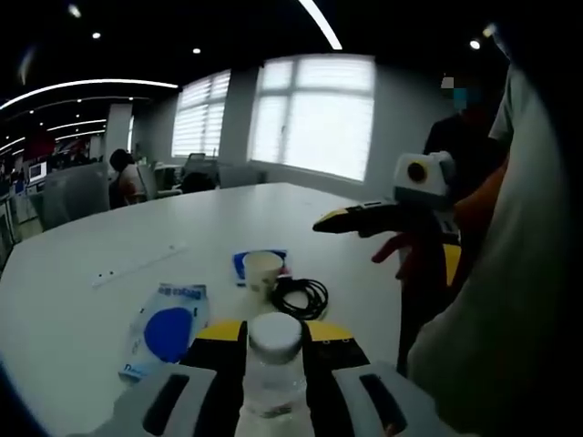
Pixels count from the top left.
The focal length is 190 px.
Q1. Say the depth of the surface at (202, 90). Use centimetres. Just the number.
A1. 302.2

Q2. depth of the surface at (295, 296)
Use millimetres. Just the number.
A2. 379

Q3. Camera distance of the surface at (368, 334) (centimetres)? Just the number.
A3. 29.2

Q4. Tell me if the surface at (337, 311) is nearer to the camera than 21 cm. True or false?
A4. false

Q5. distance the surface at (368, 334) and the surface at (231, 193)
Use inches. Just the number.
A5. 39.5

